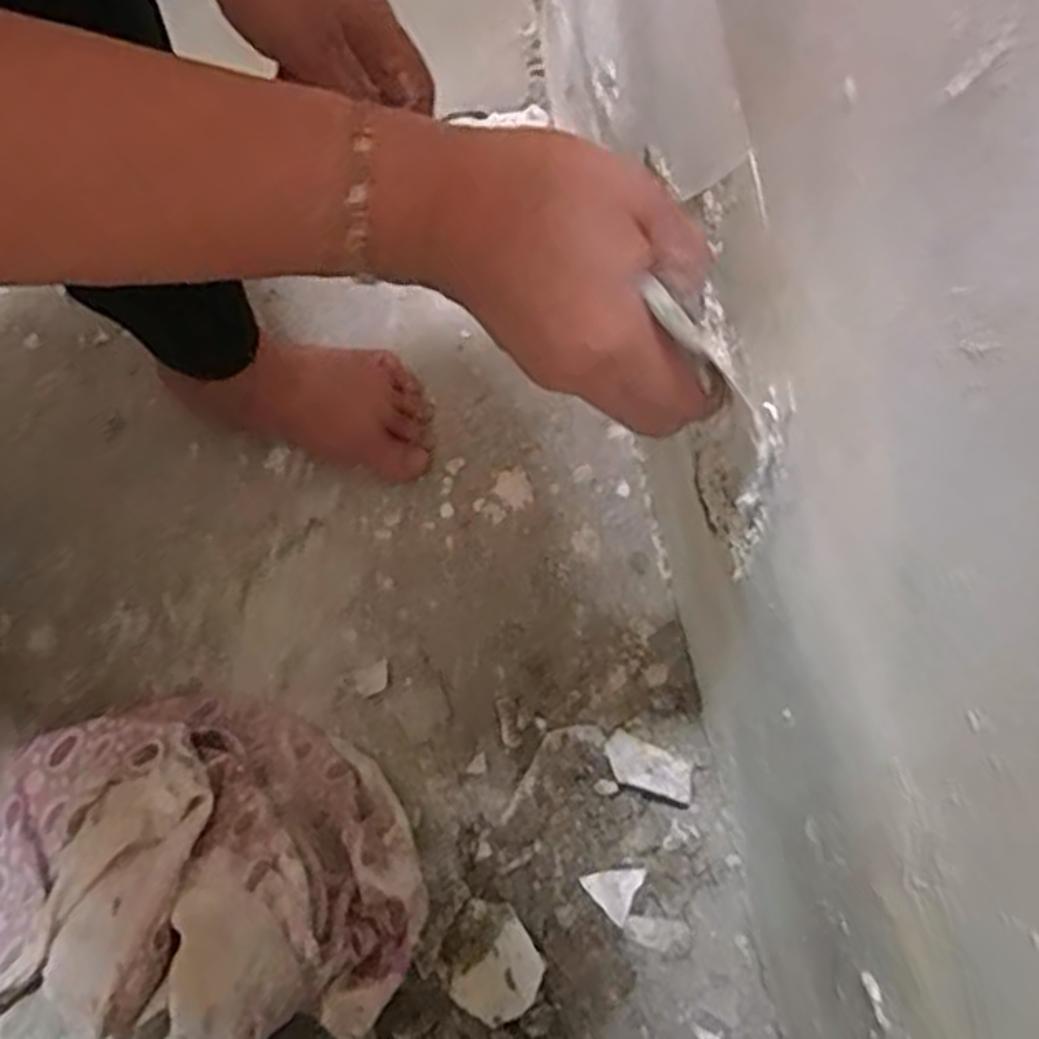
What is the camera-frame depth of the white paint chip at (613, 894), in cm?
54.0
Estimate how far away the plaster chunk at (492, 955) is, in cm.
52.8
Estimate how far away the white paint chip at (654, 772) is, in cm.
57.0
